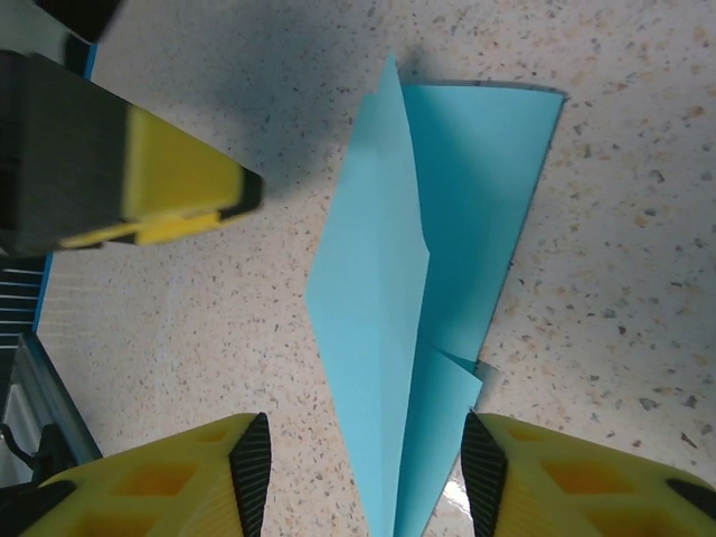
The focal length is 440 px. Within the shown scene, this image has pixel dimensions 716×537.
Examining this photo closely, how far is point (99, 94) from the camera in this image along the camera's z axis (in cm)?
13.0

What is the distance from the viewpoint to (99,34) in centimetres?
18.5

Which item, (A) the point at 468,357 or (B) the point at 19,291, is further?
(B) the point at 19,291

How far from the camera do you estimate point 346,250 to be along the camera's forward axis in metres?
0.200

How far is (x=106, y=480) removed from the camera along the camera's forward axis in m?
0.065

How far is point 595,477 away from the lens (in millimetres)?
69

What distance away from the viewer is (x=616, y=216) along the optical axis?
133 mm

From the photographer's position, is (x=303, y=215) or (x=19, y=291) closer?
(x=303, y=215)

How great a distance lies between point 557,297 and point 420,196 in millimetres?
68

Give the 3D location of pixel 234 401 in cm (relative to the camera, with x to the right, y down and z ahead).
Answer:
(-7.2, 7.4, 25.3)

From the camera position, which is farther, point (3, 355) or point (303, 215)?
point (3, 355)

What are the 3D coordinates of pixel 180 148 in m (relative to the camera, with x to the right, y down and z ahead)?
(-0.058, -0.040, 0.141)

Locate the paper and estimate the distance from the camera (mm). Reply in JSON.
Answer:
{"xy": [408, 281], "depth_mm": 161}

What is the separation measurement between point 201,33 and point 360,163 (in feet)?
0.741

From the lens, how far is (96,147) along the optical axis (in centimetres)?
13.1

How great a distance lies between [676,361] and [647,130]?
0.223 feet

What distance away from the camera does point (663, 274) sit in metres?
0.123

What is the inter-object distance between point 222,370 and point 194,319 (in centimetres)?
4.8
